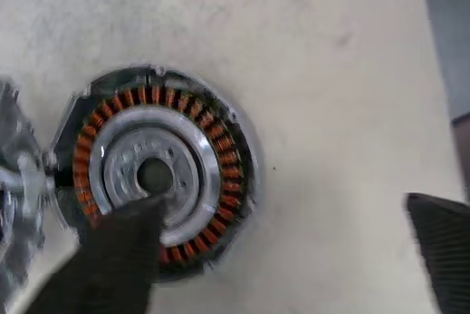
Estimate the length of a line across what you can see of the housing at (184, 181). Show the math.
Actual size ~ 9.3 cm
Edges: (66, 111), (248, 220)
Apparent size = sqrt((248 - 66)**2 + (220 - 111)**2) = 212 px
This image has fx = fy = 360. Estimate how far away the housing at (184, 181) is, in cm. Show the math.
Distance from the camera = focal length * actual size / apparent size = 360 * 9.3 / 212 = 15.8 cm
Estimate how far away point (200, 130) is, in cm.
14.9
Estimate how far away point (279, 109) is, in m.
0.154
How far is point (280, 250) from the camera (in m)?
0.164
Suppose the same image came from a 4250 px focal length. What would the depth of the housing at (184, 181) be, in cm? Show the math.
Distance from the camera = focal length * actual size / apparent size = 4250 * 9.3 / 212 = 186.4 cm
